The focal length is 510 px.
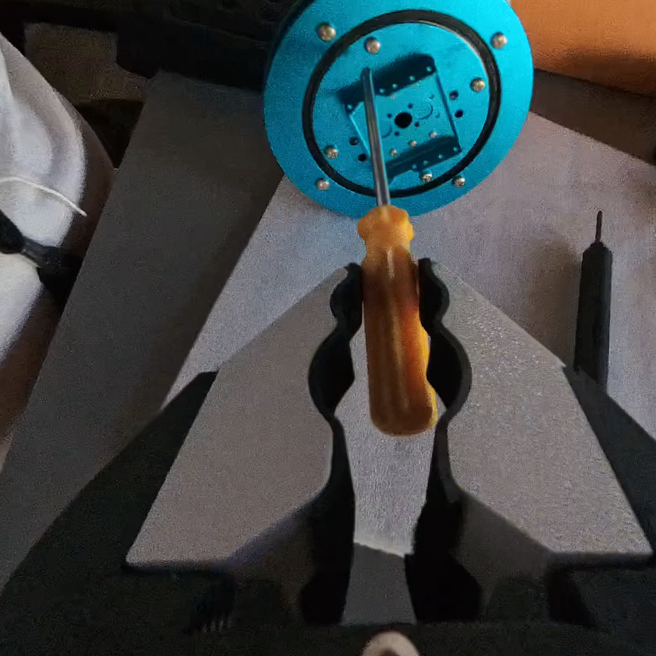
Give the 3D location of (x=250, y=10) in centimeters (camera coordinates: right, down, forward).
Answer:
(-4.4, -19.4, 31.2)

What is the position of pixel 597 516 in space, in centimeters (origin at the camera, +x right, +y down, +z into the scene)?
(3.7, 2.5, 6.5)

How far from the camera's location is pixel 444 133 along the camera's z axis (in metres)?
0.23

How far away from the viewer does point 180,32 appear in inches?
11.54

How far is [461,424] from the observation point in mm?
81

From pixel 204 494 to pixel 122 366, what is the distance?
0.495 feet

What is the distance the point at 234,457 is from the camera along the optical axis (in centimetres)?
8.1

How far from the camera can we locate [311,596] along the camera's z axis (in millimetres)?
183

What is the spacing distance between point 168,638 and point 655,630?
5.4 cm

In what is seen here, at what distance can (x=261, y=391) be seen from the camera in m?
0.09

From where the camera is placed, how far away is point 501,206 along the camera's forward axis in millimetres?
295

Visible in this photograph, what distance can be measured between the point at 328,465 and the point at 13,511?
5.99 inches

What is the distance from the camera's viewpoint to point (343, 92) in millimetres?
208

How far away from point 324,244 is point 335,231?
11 millimetres

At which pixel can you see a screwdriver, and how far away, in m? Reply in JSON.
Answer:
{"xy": [394, 330], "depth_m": 0.134}
